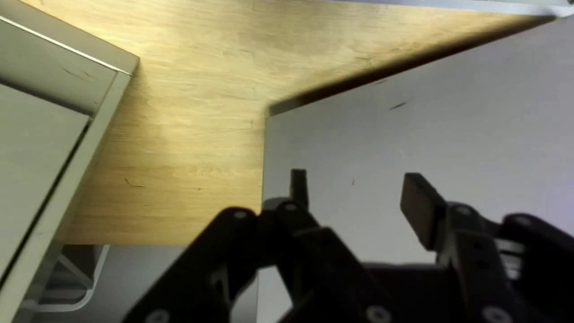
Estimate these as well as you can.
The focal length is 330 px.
Q: Estimate the extra distance from the camera to the point at (435, 199) compared with the point at (220, 304).
A: 2.1 inches.
